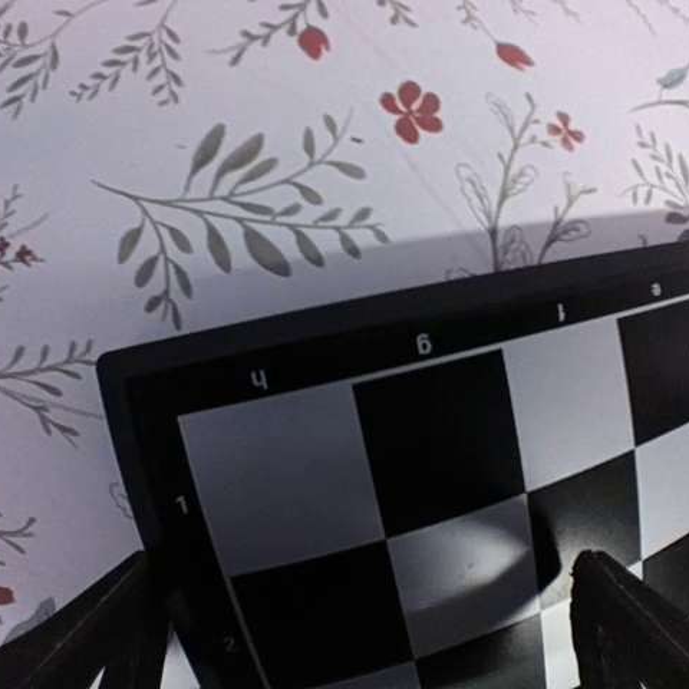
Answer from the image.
Exercise: find the lateral displacement from the fingertips to the black-and-grey checked chessboard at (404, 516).

Right 7 millimetres

In the direction the fingers point, how far is the black-and-grey checked chessboard ahead of the jaws?

8 millimetres

Which one, up or down in the camera frame, makes the tool point straight at the black-and-grey checked chessboard?
(a) up
(b) down

(a) up

